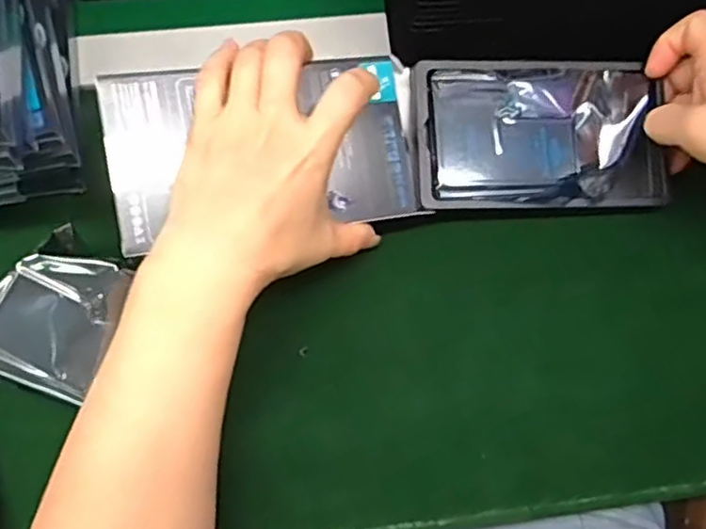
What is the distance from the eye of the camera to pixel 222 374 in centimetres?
29.8

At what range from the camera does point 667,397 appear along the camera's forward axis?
1.246ft

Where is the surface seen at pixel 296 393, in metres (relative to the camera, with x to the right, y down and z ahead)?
(-0.032, 0.075, 0.369)

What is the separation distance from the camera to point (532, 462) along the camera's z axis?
1.186ft

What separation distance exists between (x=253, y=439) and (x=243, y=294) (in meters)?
0.106

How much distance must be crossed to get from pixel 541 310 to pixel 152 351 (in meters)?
0.234

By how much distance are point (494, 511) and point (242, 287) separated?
186mm

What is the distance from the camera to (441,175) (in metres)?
0.391

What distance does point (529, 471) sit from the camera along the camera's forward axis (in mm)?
359

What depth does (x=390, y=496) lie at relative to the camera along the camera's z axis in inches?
13.86

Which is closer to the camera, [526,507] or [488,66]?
[526,507]

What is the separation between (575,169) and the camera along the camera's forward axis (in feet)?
1.313

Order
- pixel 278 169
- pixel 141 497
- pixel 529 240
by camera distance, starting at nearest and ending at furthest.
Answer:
pixel 141 497 → pixel 278 169 → pixel 529 240

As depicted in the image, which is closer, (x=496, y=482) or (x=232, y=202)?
(x=232, y=202)

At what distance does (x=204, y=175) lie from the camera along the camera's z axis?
309mm

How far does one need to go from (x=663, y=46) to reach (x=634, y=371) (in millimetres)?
200

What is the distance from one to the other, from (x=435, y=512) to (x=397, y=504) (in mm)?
21

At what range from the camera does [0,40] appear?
0.316m

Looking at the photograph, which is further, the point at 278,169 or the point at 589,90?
the point at 589,90

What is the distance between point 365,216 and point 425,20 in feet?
0.400

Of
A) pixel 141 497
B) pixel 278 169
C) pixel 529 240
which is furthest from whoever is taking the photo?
pixel 529 240

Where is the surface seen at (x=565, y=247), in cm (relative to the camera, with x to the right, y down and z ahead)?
(13.3, -1.1, 40.1)

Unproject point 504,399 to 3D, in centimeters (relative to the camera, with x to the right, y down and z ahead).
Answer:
(8.8, 7.9, 37.5)
